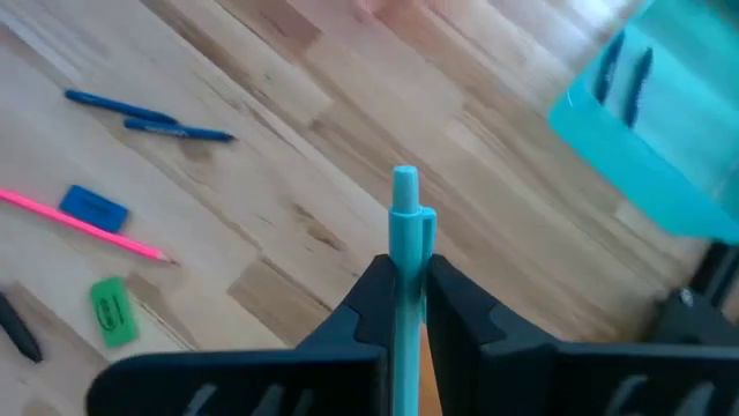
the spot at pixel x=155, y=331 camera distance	0.276 m
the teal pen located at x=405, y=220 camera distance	0.096 m
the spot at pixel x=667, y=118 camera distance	0.365 m
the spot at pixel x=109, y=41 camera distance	0.314 m
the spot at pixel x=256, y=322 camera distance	0.286 m
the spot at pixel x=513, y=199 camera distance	0.331 m
